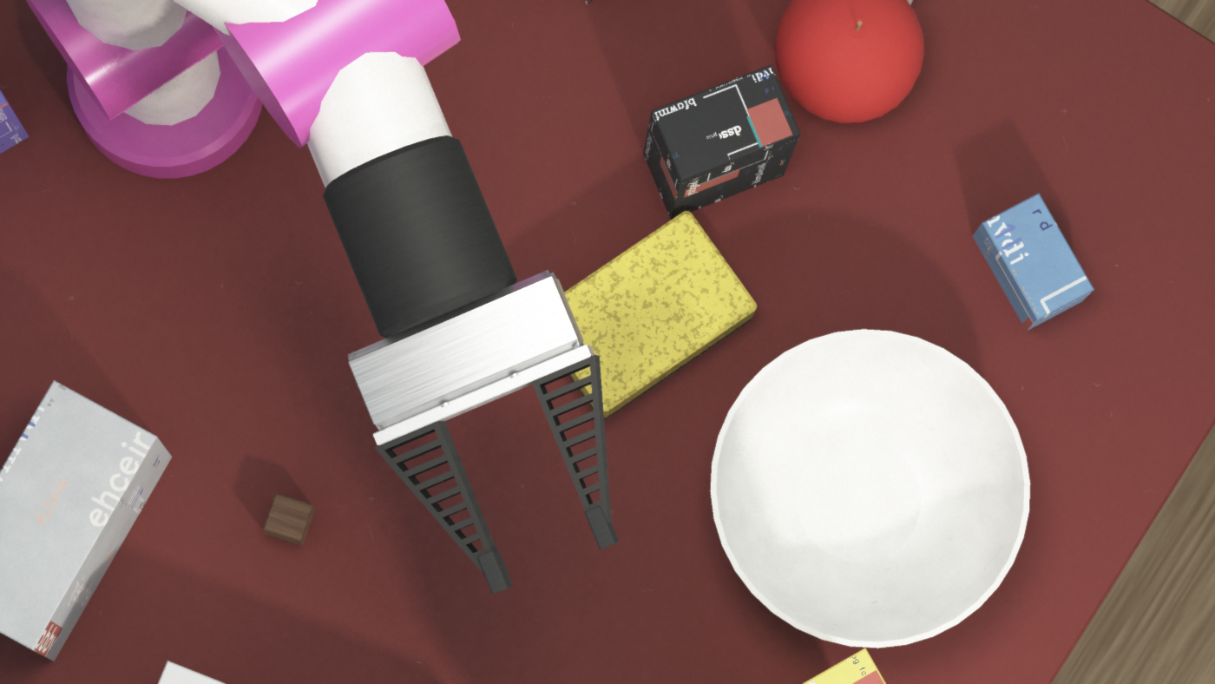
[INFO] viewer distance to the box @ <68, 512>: 1.52 meters
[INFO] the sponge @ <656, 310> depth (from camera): 1.60 meters
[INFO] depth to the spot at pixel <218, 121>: 1.61 meters
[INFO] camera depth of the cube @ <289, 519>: 1.58 meters
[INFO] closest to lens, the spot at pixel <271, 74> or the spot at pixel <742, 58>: the spot at pixel <271, 74>
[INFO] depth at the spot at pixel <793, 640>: 1.60 meters
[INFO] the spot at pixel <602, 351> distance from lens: 1.59 meters
